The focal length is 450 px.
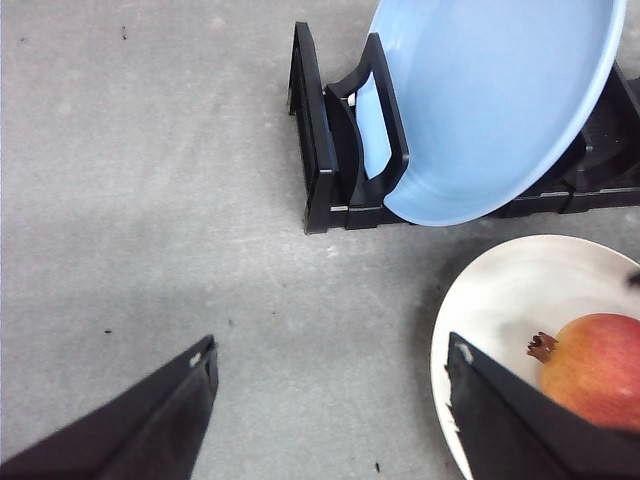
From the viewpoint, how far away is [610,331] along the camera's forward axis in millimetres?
255

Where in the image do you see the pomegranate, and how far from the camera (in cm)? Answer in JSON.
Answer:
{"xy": [596, 368], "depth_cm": 24.7}

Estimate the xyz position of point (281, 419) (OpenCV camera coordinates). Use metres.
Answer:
(-0.031, 0.109, 0.277)

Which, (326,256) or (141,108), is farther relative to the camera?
(141,108)

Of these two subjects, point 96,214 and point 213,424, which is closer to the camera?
point 213,424

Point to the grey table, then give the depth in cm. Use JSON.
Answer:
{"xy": [150, 201], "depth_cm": 32.3}

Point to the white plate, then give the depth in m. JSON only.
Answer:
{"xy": [499, 301], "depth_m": 0.325}

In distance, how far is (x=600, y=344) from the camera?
9.94 inches

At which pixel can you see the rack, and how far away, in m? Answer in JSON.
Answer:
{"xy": [320, 150], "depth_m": 0.268}

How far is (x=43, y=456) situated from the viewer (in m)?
0.072

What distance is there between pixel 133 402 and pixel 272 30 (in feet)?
1.287

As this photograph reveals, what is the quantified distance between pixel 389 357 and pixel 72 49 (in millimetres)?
347

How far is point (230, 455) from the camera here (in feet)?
0.867

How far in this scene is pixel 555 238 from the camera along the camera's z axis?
330mm

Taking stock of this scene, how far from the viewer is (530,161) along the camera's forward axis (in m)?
0.232

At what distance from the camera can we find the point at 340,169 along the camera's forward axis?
0.337 meters

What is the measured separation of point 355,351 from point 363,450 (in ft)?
0.194

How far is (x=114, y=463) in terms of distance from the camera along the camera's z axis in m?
0.074

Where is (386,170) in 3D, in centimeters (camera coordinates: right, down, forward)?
(3.5, -4.6, 30.0)

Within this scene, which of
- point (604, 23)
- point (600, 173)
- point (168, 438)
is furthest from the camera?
point (600, 173)

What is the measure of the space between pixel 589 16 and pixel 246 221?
234 mm

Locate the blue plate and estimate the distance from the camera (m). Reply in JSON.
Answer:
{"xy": [489, 101], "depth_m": 0.276}
